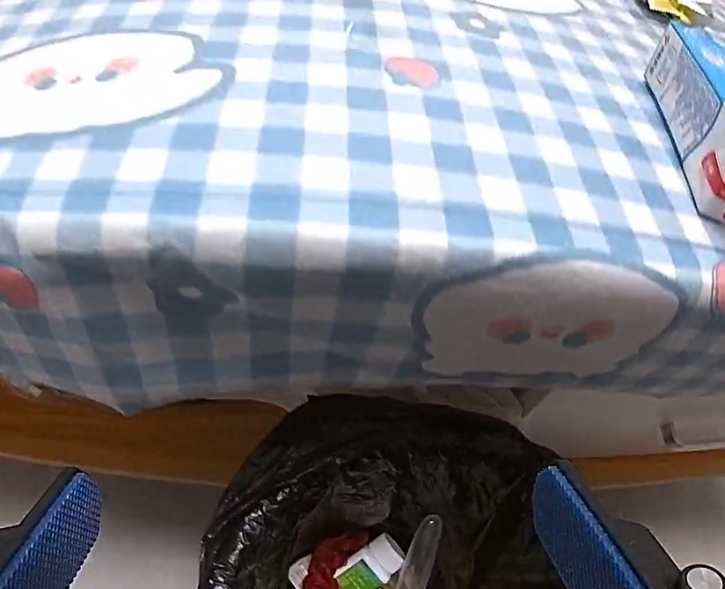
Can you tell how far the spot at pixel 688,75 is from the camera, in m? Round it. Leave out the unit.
0.21
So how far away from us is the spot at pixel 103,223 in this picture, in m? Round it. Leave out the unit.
0.15
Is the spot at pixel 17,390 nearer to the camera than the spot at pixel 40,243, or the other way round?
spot at pixel 40,243
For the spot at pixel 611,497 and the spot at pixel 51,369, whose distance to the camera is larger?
spot at pixel 611,497
